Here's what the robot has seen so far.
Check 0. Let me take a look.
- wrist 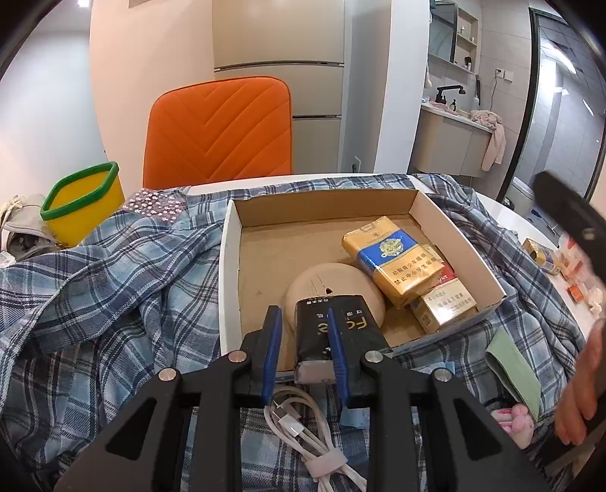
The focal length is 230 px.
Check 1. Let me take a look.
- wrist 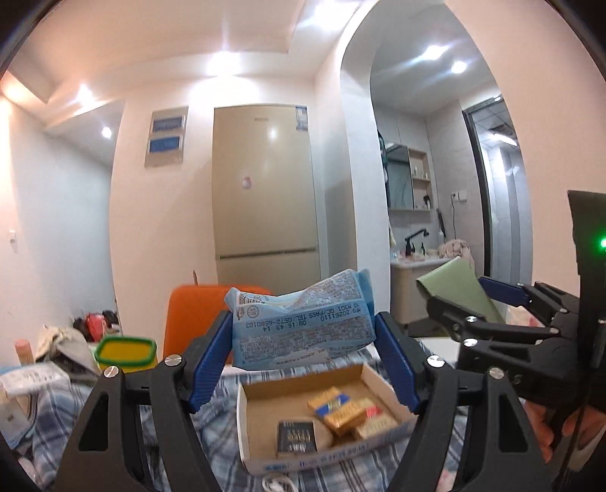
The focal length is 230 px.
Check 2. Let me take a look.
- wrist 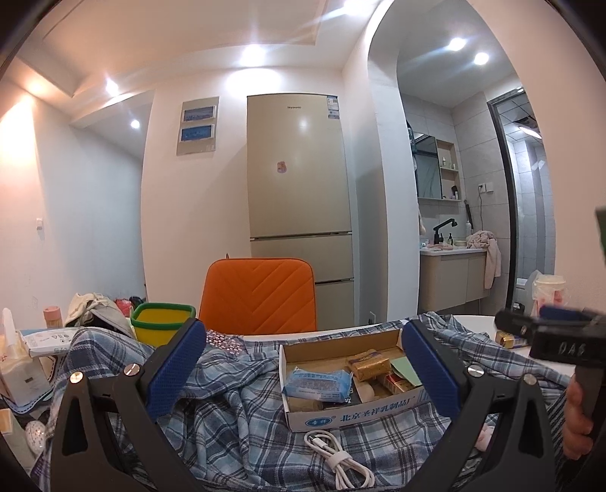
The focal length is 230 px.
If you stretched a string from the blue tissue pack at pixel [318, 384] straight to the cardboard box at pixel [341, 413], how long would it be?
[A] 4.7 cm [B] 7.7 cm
[A]
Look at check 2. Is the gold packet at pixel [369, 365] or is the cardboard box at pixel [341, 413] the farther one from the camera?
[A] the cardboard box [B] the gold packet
[B]
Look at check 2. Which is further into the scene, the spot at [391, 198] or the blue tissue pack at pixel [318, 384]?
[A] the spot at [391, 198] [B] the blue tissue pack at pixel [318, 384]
[A]
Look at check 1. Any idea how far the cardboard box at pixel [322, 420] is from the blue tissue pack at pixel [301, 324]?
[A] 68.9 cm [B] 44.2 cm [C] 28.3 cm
[C]
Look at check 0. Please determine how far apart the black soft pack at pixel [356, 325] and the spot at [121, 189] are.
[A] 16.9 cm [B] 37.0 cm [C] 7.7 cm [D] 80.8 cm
[B]
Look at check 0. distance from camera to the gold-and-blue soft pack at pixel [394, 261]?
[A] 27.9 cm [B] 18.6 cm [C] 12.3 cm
[B]
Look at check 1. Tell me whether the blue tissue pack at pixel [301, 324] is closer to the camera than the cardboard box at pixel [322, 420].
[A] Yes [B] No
[A]
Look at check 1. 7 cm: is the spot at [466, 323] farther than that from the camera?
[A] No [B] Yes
[B]
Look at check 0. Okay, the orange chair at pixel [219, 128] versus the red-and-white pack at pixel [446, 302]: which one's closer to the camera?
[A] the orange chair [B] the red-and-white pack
[B]
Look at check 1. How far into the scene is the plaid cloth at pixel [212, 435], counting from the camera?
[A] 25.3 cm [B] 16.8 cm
[A]
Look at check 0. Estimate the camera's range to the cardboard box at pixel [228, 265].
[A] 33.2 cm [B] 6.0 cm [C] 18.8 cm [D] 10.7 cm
[C]
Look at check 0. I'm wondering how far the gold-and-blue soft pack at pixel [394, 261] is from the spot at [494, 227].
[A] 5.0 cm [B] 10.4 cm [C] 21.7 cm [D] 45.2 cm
[C]
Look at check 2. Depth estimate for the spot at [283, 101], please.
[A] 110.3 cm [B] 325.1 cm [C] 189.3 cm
[A]
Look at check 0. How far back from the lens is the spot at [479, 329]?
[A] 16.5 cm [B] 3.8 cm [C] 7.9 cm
[A]
